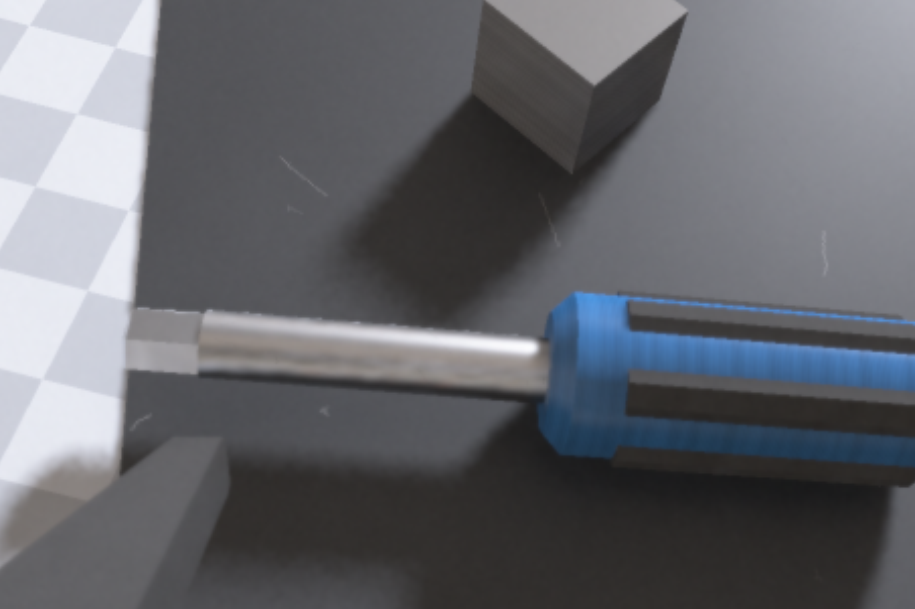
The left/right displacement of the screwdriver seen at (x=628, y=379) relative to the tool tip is 5 mm right.
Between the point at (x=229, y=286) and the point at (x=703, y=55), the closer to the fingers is the point at (x=229, y=286).
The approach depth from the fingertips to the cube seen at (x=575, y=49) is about 92 mm.
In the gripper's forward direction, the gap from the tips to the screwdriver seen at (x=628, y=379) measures 46 mm.
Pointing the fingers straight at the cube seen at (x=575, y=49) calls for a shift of 2 mm left and 14 mm up.
